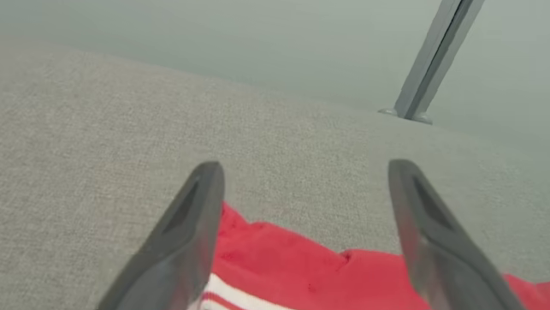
**Would pixel [169, 249] be farther from the viewpoint than pixel [97, 238]? Answer yes or no.**
no

**From where this photo was taken, how far away is pixel [192, 44] in centimetres?**
It's about 66.8 cm away.

**Which sits further from the lens, pixel [387, 288] or pixel [434, 122]?**
Pixel [434, 122] is further away.

**How do pixel [138, 74] and pixel [542, 233] compare, which is closer to the camera?**
Pixel [542, 233] is nearer the lens.

**How far is pixel [387, 288] away from pixel [434, 122] in centimetres?**
approx 62.3 cm

